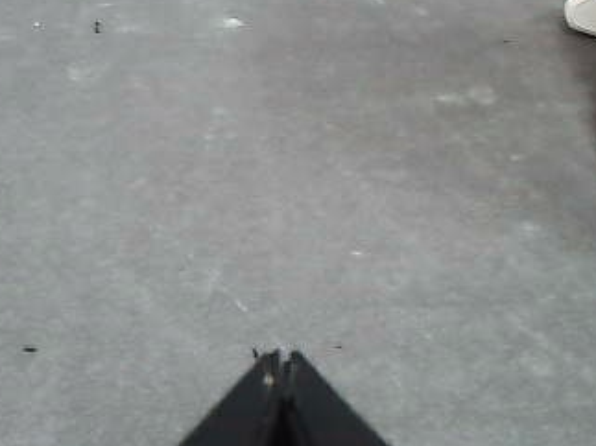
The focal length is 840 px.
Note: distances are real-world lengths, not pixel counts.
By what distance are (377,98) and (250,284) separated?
0.156 meters

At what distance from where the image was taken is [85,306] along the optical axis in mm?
286

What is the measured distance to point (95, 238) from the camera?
31.6 cm

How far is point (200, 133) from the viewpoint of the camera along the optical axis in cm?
38.1

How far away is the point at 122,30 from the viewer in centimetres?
45.8

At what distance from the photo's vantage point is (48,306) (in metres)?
0.285

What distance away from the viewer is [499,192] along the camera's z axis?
1.189 feet

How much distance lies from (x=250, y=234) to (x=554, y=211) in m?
0.130

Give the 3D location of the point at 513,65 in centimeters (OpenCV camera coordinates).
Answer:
(11.9, -8.7, 46.3)

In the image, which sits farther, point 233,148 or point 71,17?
point 71,17

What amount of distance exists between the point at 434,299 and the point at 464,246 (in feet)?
0.118

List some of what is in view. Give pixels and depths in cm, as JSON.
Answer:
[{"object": "table", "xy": [45, 174], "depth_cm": 34.5}]

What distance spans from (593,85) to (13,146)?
0.973ft

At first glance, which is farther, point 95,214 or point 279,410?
point 95,214

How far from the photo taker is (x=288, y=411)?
0.357ft

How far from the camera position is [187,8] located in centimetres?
48.8

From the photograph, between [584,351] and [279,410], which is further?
[584,351]

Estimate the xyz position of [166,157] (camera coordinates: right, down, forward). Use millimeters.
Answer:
(-57, -29, 363)
